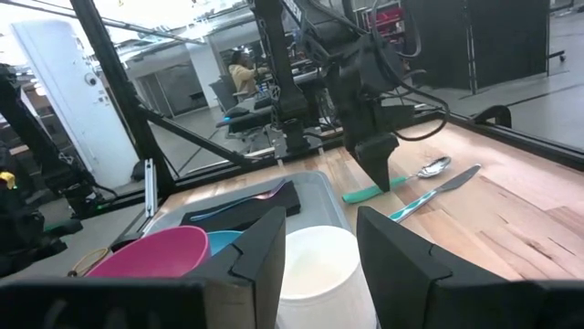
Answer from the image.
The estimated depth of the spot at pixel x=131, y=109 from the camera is 718 mm.
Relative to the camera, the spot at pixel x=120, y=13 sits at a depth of 4202 mm.
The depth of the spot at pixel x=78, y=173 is 776 mm.
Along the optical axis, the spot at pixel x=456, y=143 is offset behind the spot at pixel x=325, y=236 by 321 mm.
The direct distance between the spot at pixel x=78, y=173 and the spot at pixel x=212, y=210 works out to 445 mm.
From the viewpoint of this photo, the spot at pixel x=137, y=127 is 734 mm away.
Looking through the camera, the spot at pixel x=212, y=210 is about 603 mm away.
